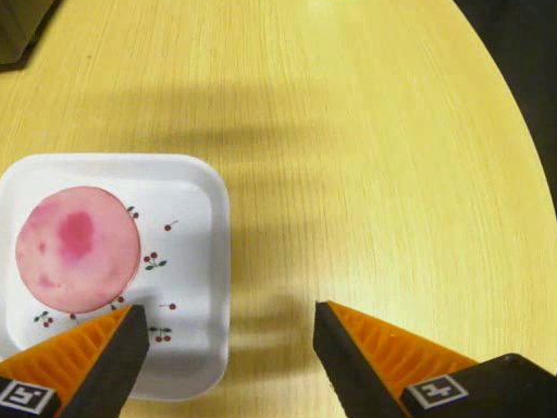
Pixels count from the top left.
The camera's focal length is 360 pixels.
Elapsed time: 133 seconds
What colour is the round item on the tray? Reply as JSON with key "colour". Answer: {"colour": "pink"}
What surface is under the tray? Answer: A light wooden table
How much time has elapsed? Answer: The elapsed time is 133 seconds.
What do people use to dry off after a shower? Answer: A towel
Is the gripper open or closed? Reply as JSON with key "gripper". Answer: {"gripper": "open"}
What's the camera depth reading for point (x=205, y=143) (inches)? Round it. Format: JSON Answer: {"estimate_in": 9}
the spot near (x=77, y=247) or point (x=215, y=68) nearer to camera
Format: JSON Answer: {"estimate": "spot near (x=77, y=247)"}
